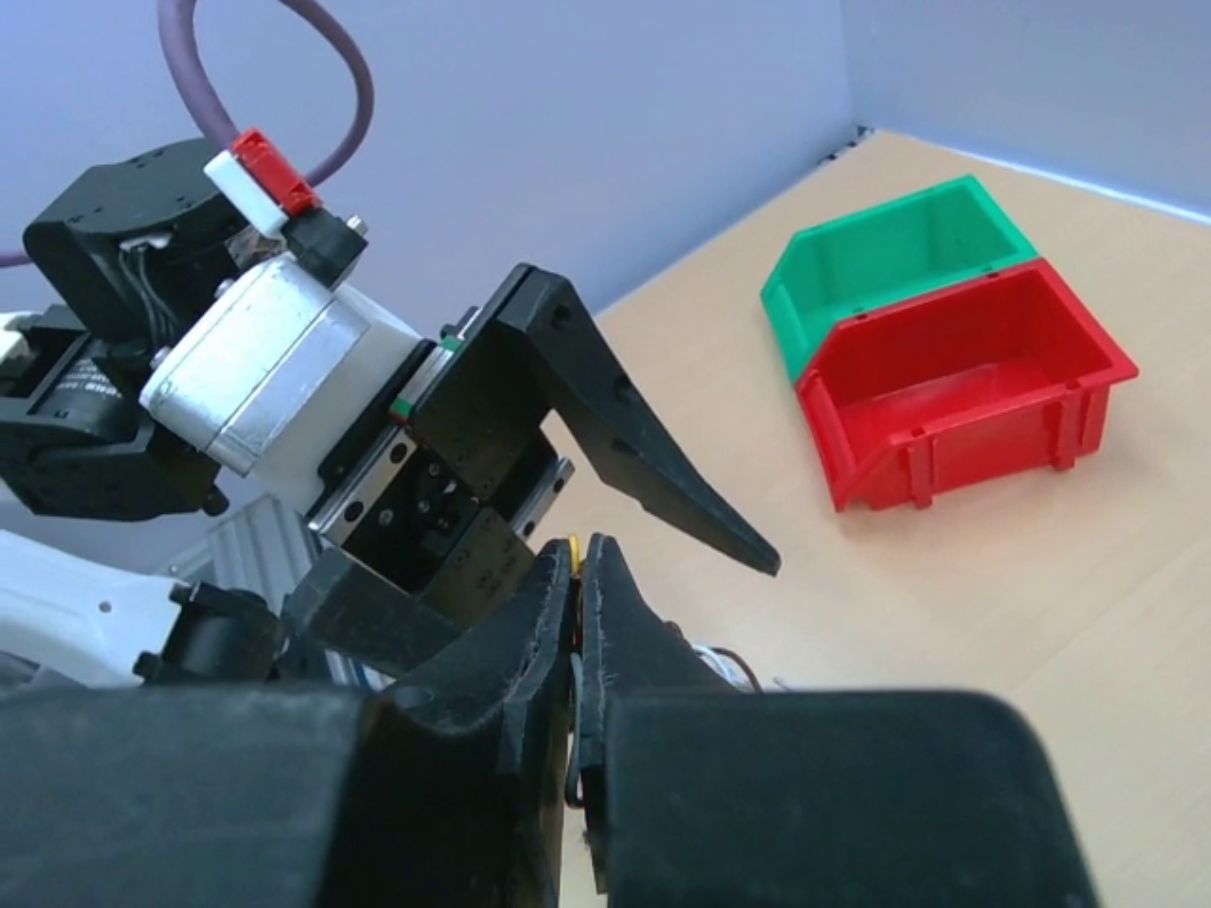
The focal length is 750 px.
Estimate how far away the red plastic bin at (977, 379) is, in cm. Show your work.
Actual size ≈ 12.9 cm
Edge pixels: (938, 292), (996, 476)
Apparent size = √((996 - 938)² + (476 - 292)²) = 193 px
Depth = focal length · actual size / apparent size = 750 · 12.9 / 193 = 50.1 cm
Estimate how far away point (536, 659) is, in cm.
8.6
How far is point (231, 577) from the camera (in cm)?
68.5
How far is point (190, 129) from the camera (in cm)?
56.2
